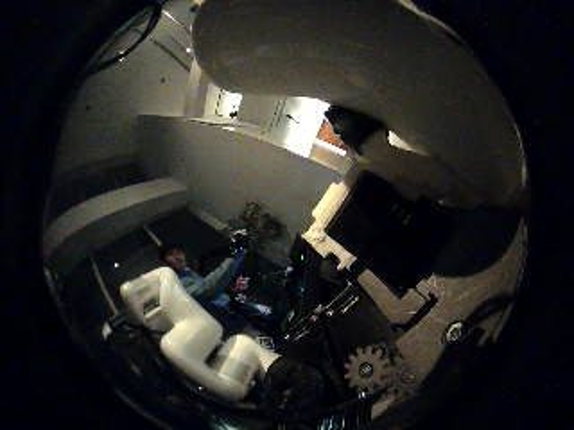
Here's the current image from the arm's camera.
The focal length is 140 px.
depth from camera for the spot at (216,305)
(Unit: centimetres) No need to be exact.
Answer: The distance from the camera to the spot at (216,305) is 67 centimetres.
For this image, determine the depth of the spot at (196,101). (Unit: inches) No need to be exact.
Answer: From the viewpoint of this photo, the spot at (196,101) is 76 inches away.
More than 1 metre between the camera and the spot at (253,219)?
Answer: yes
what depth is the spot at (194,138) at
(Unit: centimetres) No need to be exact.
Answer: In camera coordinates, the spot at (194,138) has a depth of 209 centimetres.
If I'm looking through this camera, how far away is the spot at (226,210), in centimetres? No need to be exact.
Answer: The depth of the spot at (226,210) is 240 centimetres.
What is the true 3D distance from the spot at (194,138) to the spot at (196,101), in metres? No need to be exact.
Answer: The 3D distance between the spot at (194,138) and the spot at (196,101) comes to 0.89 metres.
